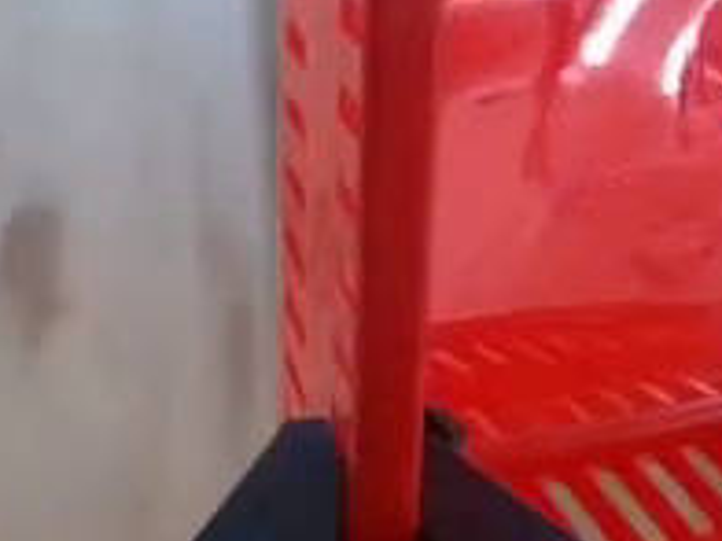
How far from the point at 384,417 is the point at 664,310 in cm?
17.6

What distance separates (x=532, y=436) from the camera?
23.7cm

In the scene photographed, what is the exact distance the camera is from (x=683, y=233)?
249 mm

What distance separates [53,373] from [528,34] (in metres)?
0.155

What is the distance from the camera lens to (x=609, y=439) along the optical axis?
0.780 feet

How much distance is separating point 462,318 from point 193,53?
0.140m

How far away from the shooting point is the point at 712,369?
9.96 inches

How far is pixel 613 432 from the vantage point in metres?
0.239

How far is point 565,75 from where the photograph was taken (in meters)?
0.231

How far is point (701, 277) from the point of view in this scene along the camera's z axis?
25.2 centimetres

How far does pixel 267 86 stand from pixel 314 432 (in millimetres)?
247

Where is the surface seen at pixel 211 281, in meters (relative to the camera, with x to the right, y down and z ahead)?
(-0.041, 0.003, 0.322)

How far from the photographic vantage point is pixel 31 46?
12.74 inches

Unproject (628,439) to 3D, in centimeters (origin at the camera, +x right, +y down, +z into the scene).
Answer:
(5.1, 3.3, 23.8)

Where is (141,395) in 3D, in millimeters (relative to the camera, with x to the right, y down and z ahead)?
(-58, 33, 312)

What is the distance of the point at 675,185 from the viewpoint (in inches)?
9.71
